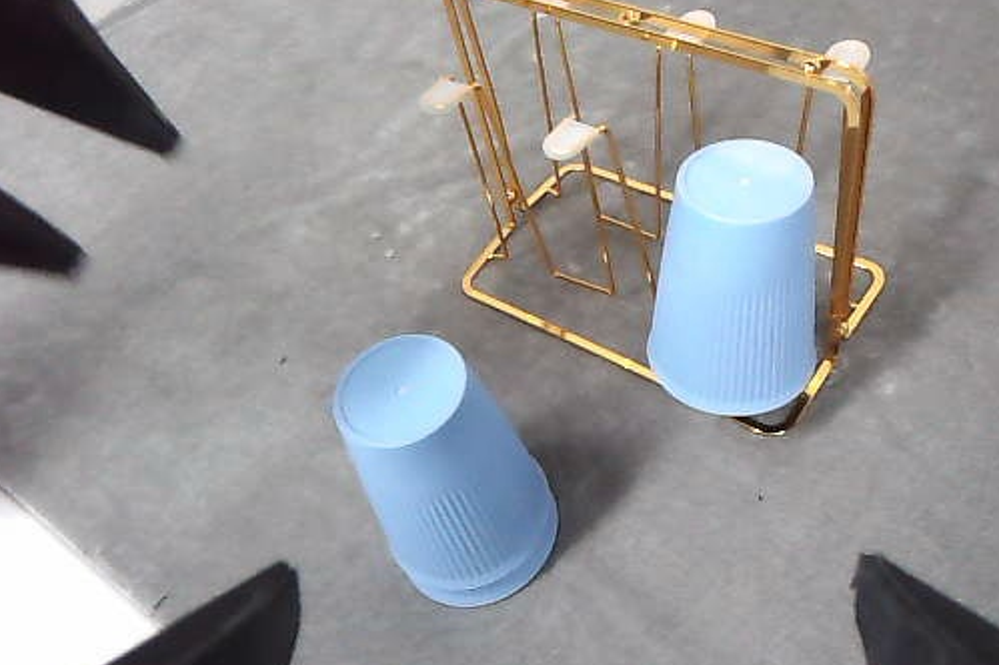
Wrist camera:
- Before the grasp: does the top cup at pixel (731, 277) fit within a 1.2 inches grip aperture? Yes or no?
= no
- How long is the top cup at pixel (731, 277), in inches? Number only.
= 5.0
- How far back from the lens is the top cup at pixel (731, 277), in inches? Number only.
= 14.8
